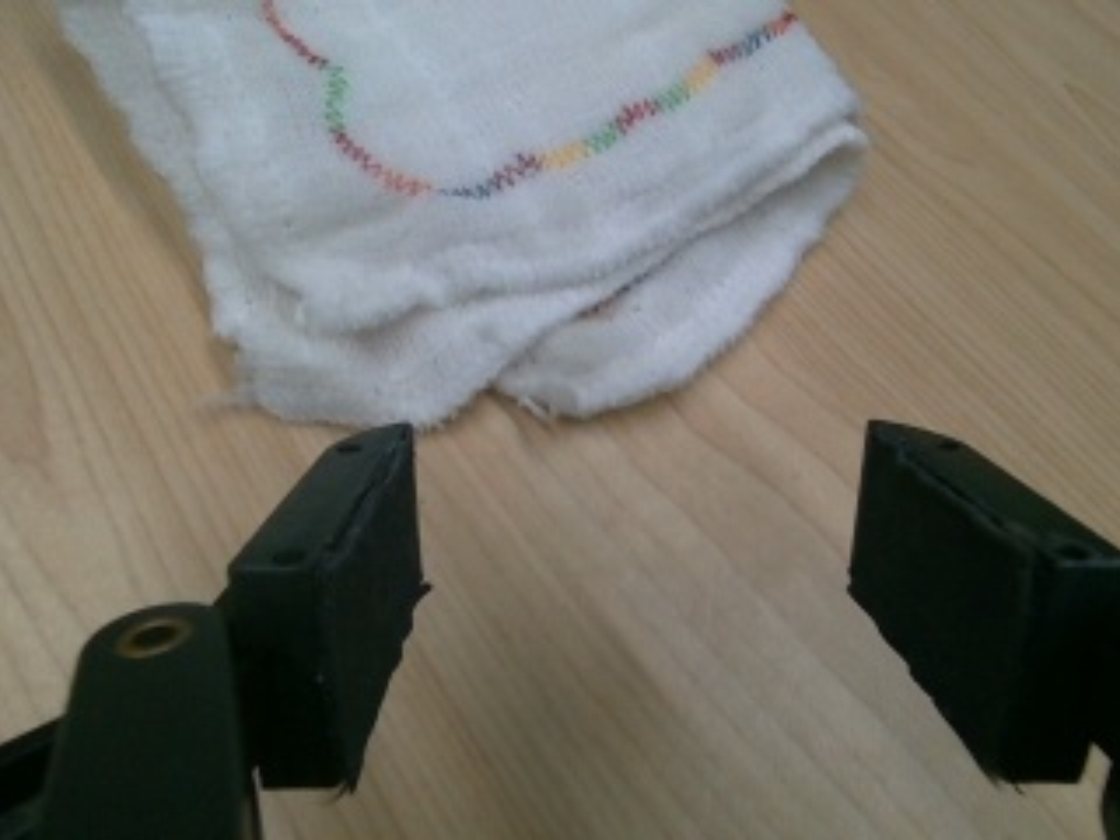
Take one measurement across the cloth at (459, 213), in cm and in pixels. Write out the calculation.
Actual size ≈ 15.0 cm
Opposite edges: (187, 213), (831, 213)
Size in pixels = 831 - 187 = 644 px
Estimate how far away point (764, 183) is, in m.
0.18
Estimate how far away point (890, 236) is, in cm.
19.6
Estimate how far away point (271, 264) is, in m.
0.15
